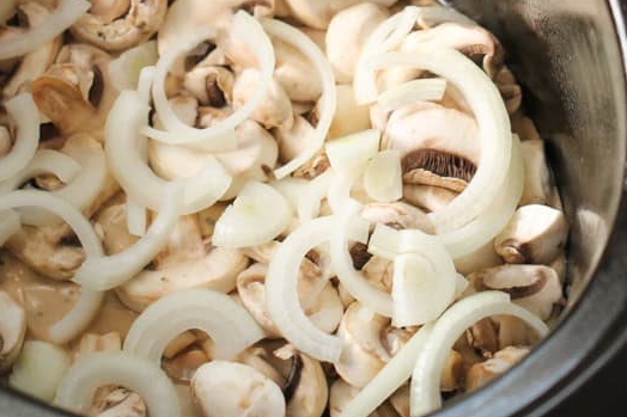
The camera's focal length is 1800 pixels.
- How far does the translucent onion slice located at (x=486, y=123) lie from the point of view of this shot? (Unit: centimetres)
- Estimated at 63.2 cm.
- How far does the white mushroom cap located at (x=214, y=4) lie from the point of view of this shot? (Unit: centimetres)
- Estimated at 67.6 cm.
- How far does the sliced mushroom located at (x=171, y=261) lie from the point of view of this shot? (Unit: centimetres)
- Estimated at 63.1 cm.
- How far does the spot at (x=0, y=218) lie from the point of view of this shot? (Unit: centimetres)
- Estimated at 63.0 cm.
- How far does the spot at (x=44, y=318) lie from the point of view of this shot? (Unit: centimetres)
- Estimated at 62.3 cm.
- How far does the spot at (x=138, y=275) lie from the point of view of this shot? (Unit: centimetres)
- Estimated at 62.8 cm.
